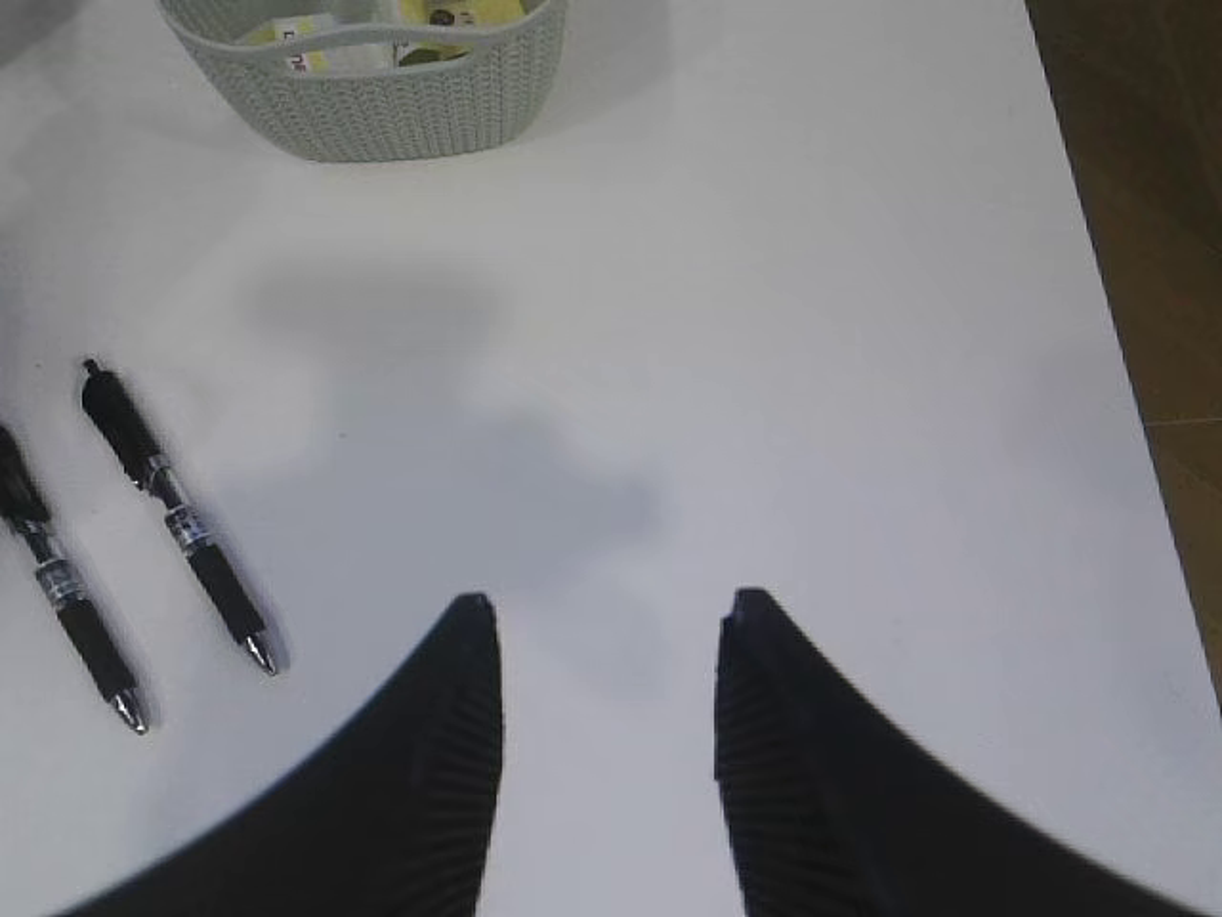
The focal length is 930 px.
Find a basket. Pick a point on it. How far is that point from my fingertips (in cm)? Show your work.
Where the fingertips would meet: pixel (605, 618), depth: about 12.1 cm
Basket: pixel (468, 104), depth: about 37.0 cm
Forward = object depth - fingertip depth = 37.0 - 12.1 = 24.9 cm
Right of the fingertips: about -5.6 cm
Down from the fingertips: about -15.1 cm
Distance = sqrt(forward^2 + right^2 + down^2) = sqrt(24.9^2 + (-5.6)^2 + (-15.1)^2) = 29.7 cm
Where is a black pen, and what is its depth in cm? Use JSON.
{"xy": [107, 402], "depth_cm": 36.7}
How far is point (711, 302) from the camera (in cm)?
40.3
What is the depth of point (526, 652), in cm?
35.6
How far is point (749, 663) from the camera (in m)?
0.100
